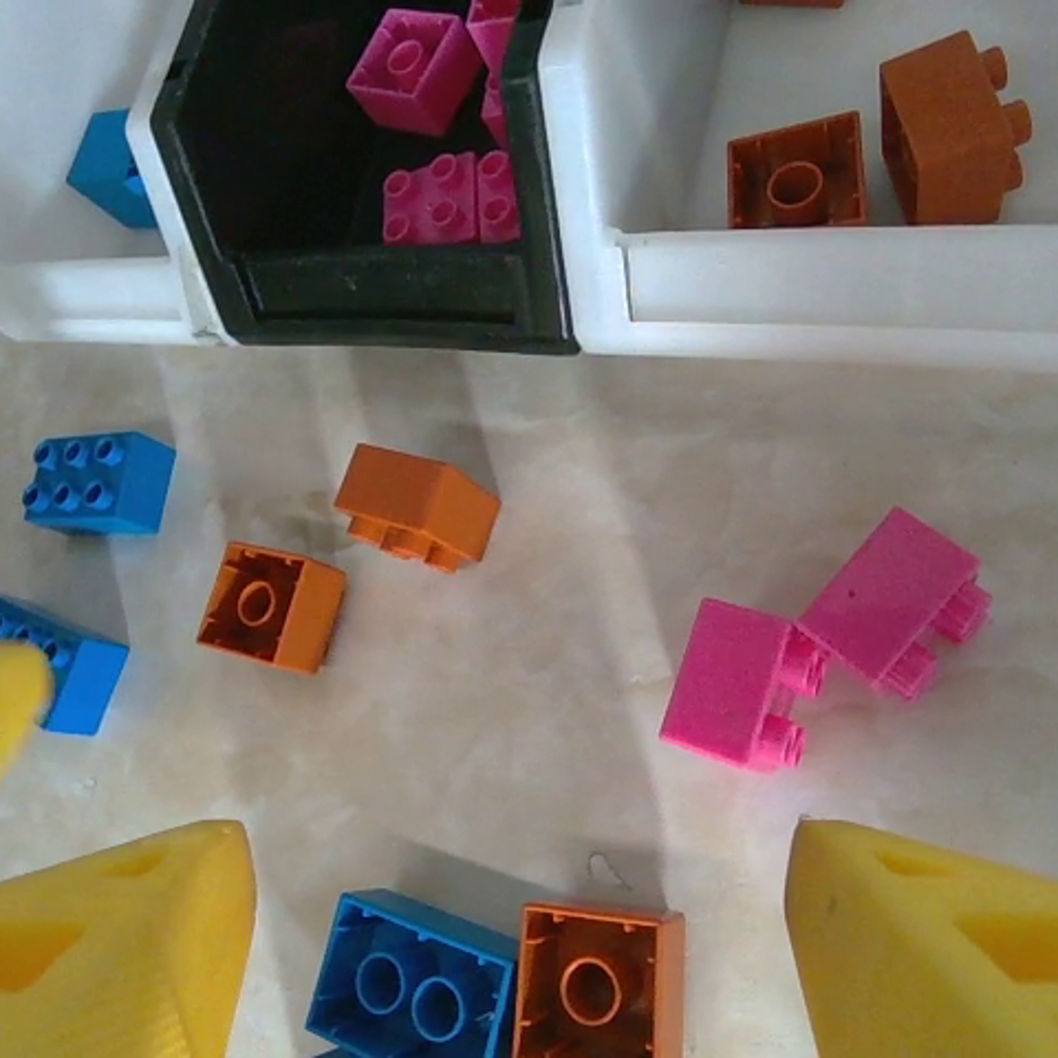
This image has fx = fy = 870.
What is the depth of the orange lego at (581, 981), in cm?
18.4
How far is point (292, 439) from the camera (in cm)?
29.1
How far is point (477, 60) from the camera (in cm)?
28.6
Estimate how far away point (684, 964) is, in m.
0.19
